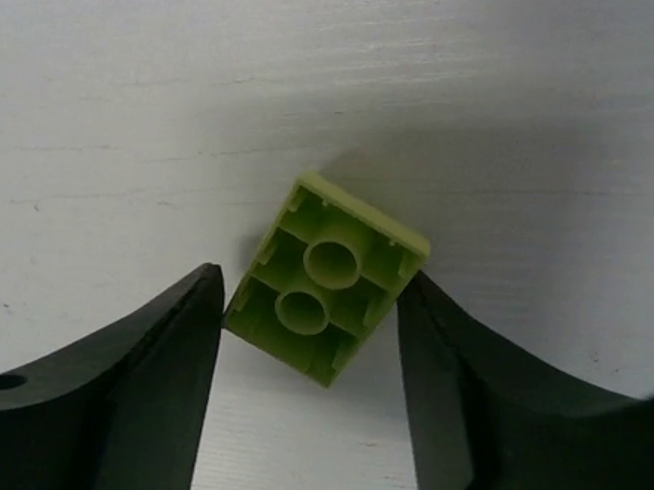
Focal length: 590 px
**Could you estimate how far the spot at pixel (120, 215) is from the camera? Report lengths in centimeters.**
16.6 cm

**Find the distance between the spot at pixel (14, 147) and the camera. Report lengths in centimeters.**
16.4 cm

**Is the spot at pixel (173, 383) nearer to the camera than the spot at pixel (272, 11), or the other way round?**
the spot at pixel (173, 383)

**Measure the straight-line distance from the spot at pixel (272, 11) to the spot at pixel (96, 139). Report lengths in centimeters.**
6.2 cm

**For this image, determine the depth of the spot at pixel (120, 17). Report lengths in centimeters.**
13.6 cm

**I'm trying to tell which is farther from the camera, the spot at pixel (96, 139) or the spot at pixel (647, 72).**
the spot at pixel (96, 139)

